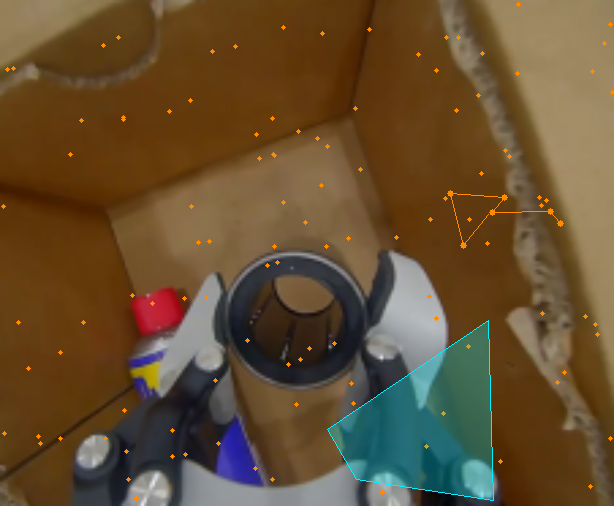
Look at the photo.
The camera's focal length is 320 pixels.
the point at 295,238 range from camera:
25.0 centimetres
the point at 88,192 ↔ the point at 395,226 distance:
22.3 centimetres
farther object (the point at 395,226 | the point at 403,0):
the point at 395,226
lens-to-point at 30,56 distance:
10.5 centimetres
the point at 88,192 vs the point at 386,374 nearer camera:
the point at 386,374
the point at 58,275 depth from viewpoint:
17.8 centimetres
